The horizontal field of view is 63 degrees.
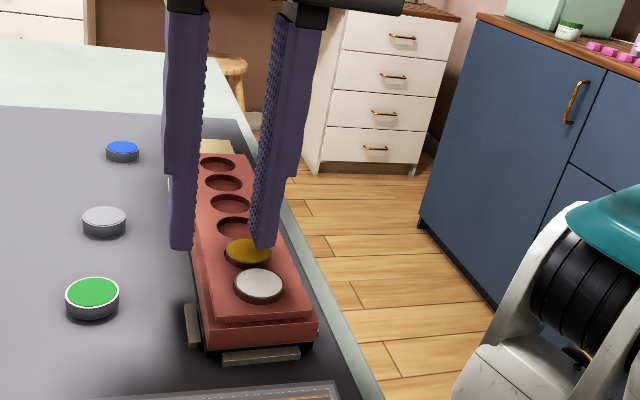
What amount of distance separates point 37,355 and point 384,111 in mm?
2212

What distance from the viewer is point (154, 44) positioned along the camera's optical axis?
2468mm

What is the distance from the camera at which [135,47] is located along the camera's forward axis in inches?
96.46

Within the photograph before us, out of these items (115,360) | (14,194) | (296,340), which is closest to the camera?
(115,360)

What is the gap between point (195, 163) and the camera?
0.249 metres

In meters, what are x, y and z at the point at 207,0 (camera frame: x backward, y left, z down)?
(-2.443, 0.522, -0.926)

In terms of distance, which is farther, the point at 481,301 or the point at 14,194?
the point at 481,301

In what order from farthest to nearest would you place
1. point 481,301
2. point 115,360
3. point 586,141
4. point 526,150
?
point 481,301, point 526,150, point 586,141, point 115,360

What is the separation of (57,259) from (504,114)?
5.097 ft

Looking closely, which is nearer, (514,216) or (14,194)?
(14,194)

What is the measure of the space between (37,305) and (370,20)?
2051 mm

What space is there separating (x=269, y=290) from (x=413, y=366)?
1.295 m

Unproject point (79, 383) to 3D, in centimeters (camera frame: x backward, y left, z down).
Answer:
(-23.5, 10.7, 8.2)

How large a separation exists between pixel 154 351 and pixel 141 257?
8.0cm

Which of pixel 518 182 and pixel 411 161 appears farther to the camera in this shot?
pixel 411 161

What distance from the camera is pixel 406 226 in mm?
2170

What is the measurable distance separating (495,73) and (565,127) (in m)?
0.356

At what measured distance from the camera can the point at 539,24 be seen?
160.4 centimetres

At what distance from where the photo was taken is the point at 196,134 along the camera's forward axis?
24.2 centimetres

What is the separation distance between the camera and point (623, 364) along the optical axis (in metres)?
0.494

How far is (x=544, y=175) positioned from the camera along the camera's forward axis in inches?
58.50

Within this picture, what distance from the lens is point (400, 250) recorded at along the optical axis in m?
1.995

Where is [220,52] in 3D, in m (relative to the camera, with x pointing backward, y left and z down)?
(-2.341, 0.442, -0.656)
